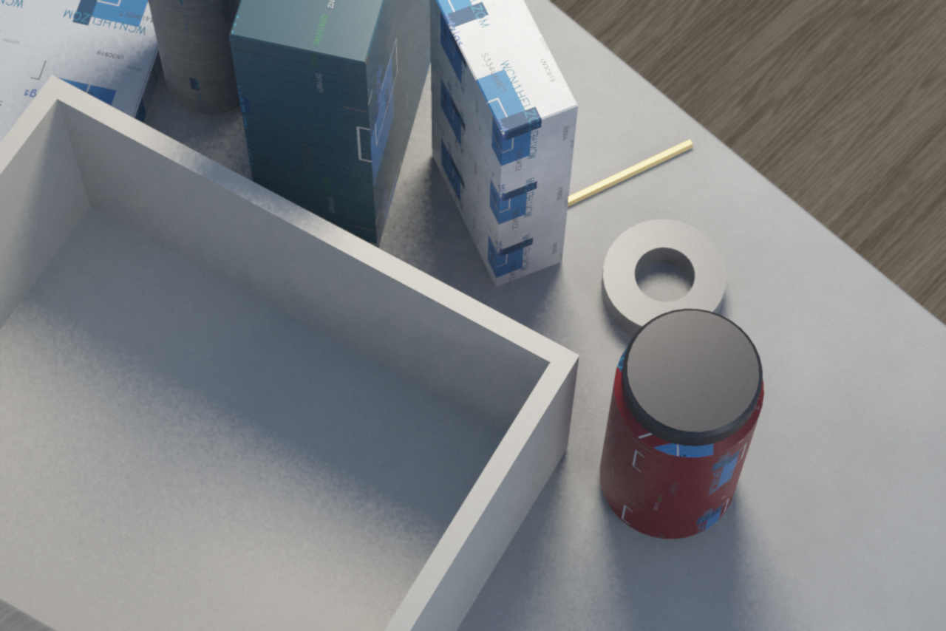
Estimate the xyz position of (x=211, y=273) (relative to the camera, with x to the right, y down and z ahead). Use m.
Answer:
(-0.140, -0.023, 1.252)

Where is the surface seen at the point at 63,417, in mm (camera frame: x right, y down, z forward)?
(-212, 53, 1217)

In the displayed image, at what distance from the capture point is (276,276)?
1205 millimetres

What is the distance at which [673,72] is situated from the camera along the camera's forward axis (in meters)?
2.376

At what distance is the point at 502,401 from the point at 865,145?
1.240 metres

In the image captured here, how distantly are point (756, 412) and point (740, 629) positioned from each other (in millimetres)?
140

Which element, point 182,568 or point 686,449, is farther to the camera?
point 182,568

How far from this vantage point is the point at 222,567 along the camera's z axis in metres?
1.184

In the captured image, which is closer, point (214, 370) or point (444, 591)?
point (444, 591)

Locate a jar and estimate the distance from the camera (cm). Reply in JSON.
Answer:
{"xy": [680, 423], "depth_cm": 106.9}

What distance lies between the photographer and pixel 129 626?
117.1 cm

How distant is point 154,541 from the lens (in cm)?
118.9

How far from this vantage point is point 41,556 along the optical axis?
1185mm

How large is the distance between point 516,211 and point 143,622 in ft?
0.910

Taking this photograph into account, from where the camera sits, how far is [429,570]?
106.2cm

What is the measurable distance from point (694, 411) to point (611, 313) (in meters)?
0.177

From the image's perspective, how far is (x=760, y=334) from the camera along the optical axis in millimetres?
1243
